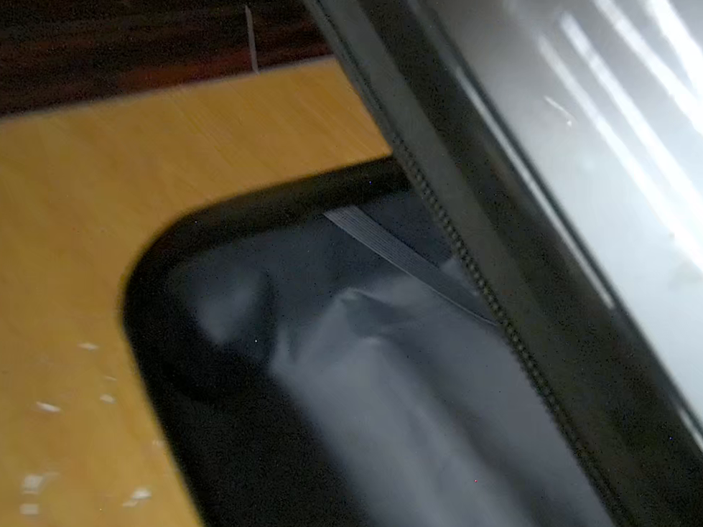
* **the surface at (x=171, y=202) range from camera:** 0.53 m
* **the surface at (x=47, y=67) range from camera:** 0.63 m
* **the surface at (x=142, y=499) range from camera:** 0.34 m
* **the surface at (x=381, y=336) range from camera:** 0.38 m
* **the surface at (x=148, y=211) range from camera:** 0.52 m
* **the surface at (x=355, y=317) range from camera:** 0.38 m
